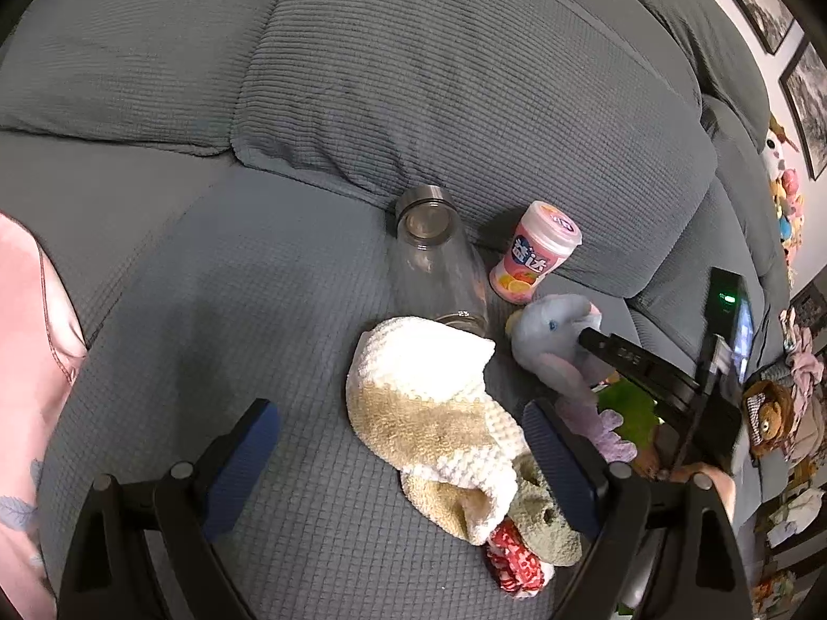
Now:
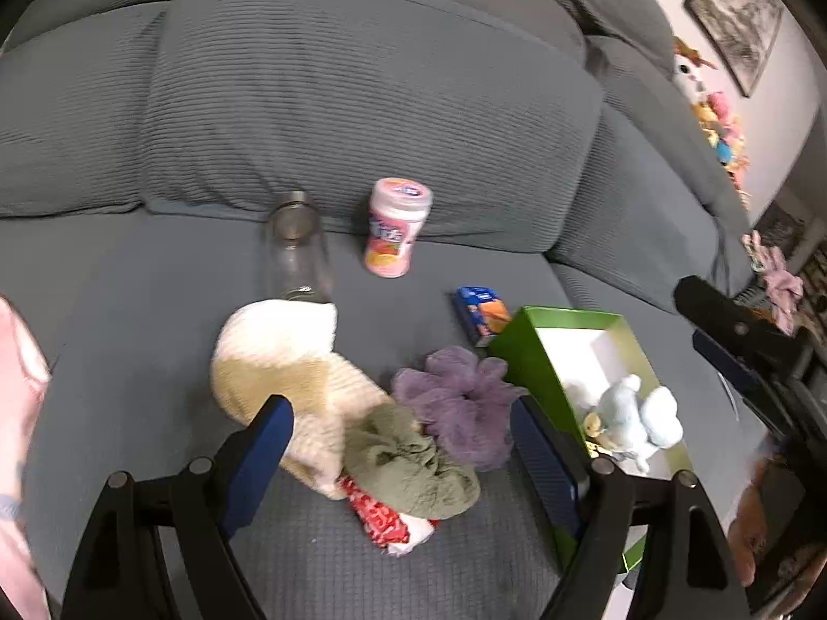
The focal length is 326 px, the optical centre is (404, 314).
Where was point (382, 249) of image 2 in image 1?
[520, 275]
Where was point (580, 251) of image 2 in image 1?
[657, 304]
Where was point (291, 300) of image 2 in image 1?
[447, 326]
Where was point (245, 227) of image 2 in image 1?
[361, 209]
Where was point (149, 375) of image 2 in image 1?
[246, 383]
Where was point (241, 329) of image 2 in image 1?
[392, 350]
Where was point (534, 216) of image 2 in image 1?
[636, 266]
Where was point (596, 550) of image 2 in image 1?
on the gripper
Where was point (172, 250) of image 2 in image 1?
[273, 217]
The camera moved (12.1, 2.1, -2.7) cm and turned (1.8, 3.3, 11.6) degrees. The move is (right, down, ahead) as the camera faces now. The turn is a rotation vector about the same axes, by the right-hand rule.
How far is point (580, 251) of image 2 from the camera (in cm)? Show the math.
Same point in image 1: (657, 304)
Lens distortion: too large to triangulate
Depth by eye ≈ 56.8 cm
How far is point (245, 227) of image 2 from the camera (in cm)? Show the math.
Same point in image 1: (361, 209)
Lens distortion: too large to triangulate
Depth by eye ≈ 38.5 cm
